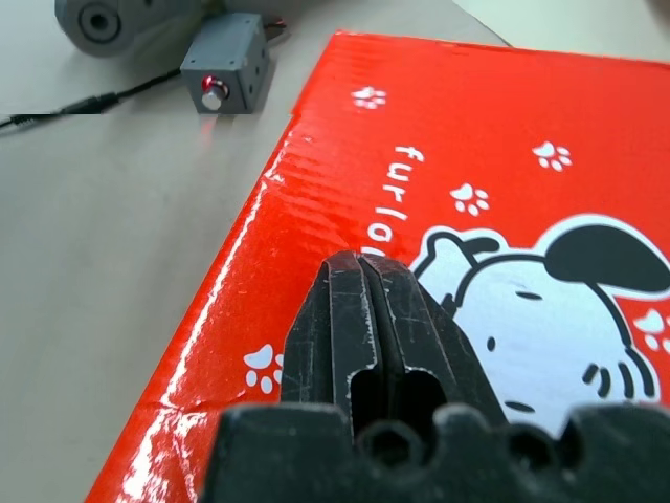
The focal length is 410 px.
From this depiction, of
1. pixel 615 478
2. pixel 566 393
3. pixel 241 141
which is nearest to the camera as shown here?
pixel 615 478

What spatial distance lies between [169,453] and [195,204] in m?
0.15

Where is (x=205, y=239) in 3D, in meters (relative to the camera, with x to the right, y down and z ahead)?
(-0.063, -0.005, 0.205)

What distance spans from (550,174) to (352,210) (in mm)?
62

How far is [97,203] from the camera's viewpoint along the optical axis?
0.730ft

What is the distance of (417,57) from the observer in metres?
0.15

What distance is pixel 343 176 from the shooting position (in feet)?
0.43

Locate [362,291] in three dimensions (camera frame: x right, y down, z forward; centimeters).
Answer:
(0.6, 0.7, 7.3)

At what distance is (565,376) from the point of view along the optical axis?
0.10 m

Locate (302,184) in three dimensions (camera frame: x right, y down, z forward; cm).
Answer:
(-0.9, -2.1, 13.2)

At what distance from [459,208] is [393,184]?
21 millimetres

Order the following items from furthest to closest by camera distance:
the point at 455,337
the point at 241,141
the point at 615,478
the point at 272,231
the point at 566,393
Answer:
the point at 241,141 > the point at 272,231 > the point at 566,393 > the point at 455,337 > the point at 615,478

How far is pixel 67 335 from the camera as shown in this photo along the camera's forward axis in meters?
0.18

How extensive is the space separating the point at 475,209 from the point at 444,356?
0.07 metres

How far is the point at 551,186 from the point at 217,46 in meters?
0.20

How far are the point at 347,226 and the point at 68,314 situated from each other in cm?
14.6

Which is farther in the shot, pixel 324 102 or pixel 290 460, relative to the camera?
pixel 324 102

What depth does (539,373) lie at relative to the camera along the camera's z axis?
3.75 inches

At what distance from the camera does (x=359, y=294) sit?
2.83 inches

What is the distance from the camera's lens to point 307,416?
0.155ft

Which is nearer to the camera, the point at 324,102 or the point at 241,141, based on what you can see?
the point at 324,102

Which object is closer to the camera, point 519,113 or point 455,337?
point 455,337

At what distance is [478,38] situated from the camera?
279 mm
